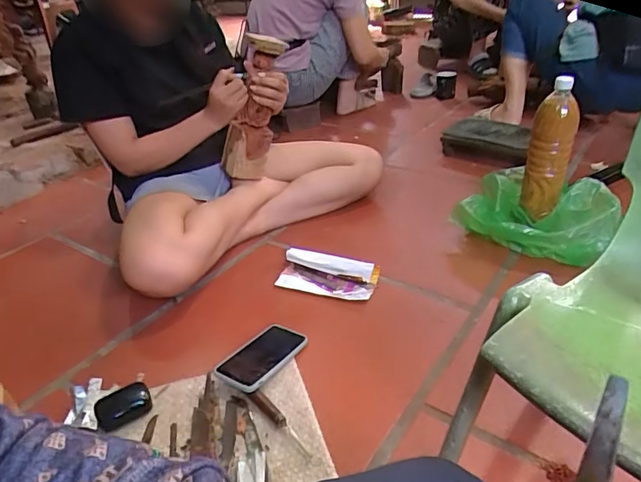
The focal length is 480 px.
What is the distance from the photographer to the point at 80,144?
1.48m

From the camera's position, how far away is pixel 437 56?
219.2 cm

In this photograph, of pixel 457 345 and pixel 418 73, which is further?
pixel 418 73

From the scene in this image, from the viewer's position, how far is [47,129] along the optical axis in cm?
168.5

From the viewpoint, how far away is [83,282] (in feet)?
3.40

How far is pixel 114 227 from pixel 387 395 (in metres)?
0.75

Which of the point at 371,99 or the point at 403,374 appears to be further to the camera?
the point at 371,99

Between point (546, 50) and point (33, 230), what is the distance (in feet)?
4.79

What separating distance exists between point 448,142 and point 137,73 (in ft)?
2.64

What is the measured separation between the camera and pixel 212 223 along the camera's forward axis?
0.92 metres

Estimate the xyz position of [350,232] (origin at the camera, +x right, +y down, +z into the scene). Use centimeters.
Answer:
(7.3, -1.9, 115.8)

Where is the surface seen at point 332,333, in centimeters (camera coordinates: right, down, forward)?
(2.1, 15.8, 82.4)

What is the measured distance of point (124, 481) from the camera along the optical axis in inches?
8.38

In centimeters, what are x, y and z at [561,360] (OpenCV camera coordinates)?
(20.2, 10.0, 40.3)

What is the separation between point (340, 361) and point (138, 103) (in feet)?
2.26

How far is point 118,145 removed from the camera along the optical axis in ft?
3.37

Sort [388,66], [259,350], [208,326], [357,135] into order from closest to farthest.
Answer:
[259,350] < [208,326] < [357,135] < [388,66]

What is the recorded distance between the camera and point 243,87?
95.9 cm

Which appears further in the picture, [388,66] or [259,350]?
[388,66]

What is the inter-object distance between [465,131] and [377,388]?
836mm

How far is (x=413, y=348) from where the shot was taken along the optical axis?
826mm

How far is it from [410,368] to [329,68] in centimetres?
107.8

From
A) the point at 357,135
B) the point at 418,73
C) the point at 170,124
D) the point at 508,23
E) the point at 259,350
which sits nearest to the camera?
the point at 259,350
